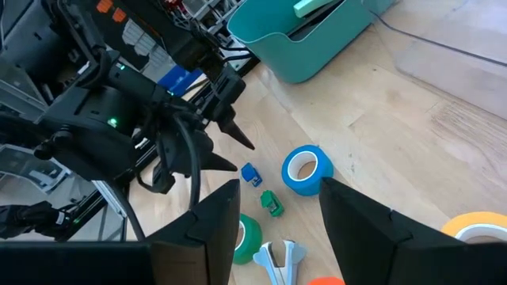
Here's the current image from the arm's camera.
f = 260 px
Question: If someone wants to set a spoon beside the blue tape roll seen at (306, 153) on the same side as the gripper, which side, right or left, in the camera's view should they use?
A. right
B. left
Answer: B

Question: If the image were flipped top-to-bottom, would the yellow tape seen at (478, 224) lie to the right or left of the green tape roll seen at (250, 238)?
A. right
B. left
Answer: A

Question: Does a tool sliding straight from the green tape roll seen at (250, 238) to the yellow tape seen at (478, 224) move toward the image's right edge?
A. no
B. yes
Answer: B

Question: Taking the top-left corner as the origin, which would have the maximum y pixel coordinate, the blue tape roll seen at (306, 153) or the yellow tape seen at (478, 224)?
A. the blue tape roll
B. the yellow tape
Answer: B

